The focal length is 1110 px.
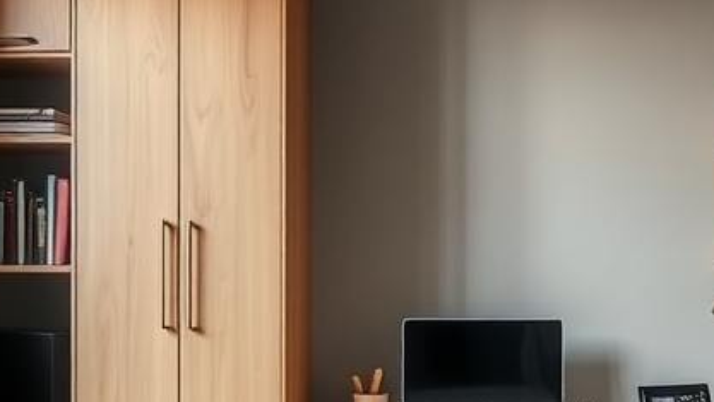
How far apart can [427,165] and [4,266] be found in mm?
1347

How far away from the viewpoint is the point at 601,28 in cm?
370

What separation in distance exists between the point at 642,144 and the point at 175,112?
1.49m

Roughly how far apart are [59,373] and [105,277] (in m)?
0.33

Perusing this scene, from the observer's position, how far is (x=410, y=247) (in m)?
3.76

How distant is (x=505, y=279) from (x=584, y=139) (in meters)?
0.54

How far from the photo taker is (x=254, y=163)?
3.41 meters

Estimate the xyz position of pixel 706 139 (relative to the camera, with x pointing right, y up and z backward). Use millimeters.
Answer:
(1157, 210, -3613)

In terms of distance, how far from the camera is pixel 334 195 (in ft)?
12.5

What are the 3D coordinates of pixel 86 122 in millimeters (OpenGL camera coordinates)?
(-788, 226, -3495)

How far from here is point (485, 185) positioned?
3.73 metres

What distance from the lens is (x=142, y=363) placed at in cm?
342

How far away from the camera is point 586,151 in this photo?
3.68m

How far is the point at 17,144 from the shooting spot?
362 centimetres

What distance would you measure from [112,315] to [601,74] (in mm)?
1734

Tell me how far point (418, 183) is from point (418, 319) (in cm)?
49

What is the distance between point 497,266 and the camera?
3.71m

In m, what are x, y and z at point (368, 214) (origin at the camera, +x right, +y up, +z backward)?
(0.04, -0.05, -3.78)
